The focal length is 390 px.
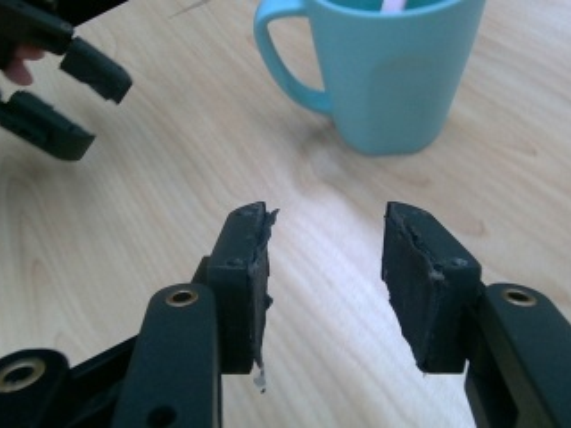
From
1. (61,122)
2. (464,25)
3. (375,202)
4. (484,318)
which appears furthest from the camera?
(375,202)

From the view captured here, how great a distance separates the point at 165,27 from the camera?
37.4 cm

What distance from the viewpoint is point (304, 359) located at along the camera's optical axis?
189 mm

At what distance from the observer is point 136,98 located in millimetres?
322

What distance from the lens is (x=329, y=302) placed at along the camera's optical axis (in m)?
0.201

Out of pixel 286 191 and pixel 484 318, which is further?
pixel 286 191

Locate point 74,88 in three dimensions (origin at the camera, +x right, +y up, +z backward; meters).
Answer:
(-0.188, 0.112, -0.348)

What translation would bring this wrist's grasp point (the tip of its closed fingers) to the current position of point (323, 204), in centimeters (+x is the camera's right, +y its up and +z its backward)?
(1.2, 1.2, -12.2)

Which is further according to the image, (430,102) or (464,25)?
(430,102)

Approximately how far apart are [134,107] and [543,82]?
0.990 ft

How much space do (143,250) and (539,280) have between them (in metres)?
0.220

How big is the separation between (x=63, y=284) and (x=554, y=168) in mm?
299

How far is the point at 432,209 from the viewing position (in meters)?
0.219

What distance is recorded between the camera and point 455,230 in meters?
0.210

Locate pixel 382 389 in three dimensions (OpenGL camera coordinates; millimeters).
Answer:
(44, -80, -175)

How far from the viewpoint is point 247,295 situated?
7.3 centimetres

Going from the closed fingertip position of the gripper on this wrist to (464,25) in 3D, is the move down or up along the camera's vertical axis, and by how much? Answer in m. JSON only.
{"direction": "up", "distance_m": 0.091}

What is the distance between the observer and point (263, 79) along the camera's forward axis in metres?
0.307

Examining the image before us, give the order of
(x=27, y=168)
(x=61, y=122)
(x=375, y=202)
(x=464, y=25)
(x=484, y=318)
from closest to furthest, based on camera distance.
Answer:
(x=484, y=318)
(x=464, y=25)
(x=61, y=122)
(x=375, y=202)
(x=27, y=168)

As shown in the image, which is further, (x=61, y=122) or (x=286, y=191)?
(x=286, y=191)

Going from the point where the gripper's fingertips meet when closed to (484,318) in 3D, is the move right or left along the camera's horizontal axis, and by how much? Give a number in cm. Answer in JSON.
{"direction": "right", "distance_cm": 2.4}

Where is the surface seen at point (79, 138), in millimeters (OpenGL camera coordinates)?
(-107, 39, -203)

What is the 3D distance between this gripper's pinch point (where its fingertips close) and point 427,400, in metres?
0.108

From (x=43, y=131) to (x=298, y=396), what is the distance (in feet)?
0.596

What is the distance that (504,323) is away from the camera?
0.200ft

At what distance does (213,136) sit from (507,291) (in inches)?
9.56

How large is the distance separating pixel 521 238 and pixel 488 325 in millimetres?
162
